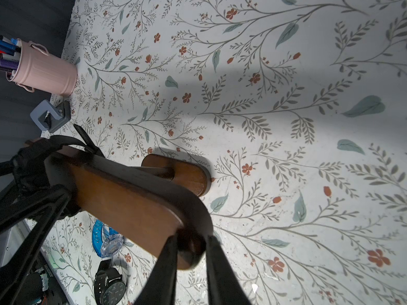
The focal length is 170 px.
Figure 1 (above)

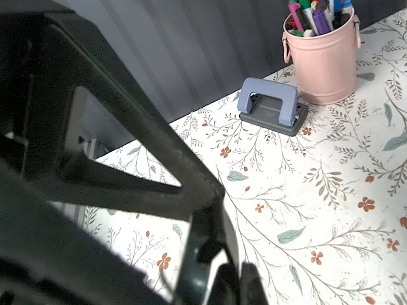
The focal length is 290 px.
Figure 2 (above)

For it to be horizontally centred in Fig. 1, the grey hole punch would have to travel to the right.
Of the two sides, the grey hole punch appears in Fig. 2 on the right.
